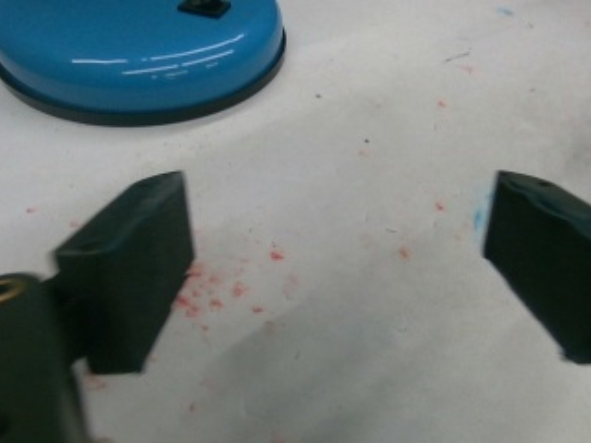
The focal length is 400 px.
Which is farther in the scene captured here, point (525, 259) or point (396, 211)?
point (396, 211)

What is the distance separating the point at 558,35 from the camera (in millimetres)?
261

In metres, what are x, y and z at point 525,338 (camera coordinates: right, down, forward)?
(0.075, 0.038, 0.126)

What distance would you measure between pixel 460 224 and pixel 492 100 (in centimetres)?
9.4

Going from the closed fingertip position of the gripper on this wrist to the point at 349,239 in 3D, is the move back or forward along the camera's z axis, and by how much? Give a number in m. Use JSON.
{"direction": "forward", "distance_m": 0.040}

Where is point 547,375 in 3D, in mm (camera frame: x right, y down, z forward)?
(78, 48, 118)

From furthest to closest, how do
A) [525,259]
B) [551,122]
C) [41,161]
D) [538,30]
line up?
[538,30] → [551,122] → [41,161] → [525,259]

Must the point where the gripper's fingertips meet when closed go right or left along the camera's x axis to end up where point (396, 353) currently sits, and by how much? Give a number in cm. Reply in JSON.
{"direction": "right", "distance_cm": 2.0}

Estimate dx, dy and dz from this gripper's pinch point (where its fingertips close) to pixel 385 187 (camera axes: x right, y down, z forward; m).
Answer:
(0.026, -0.010, 0.057)

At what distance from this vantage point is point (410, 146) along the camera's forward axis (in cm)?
18.1

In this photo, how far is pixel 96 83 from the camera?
16.8cm

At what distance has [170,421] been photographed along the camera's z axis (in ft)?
0.35

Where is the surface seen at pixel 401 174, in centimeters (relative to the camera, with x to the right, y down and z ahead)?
(4.6, -2.0, 16.9)

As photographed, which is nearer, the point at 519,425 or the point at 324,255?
the point at 519,425

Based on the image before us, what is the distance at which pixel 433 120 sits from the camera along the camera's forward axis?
0.637 ft

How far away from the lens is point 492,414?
0.364 ft

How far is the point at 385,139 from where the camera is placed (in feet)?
0.60

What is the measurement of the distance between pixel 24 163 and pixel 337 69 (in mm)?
152

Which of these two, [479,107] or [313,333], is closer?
[313,333]

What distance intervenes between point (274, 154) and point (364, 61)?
0.09m

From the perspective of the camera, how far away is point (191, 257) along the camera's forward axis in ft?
0.34

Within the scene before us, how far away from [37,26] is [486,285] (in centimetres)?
21.1

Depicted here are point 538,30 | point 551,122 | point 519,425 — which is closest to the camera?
point 519,425

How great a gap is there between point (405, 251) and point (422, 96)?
102 millimetres

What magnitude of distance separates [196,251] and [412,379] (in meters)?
0.08

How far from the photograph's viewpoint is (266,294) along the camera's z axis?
5.20 inches

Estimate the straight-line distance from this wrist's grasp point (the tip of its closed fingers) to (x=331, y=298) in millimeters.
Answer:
39
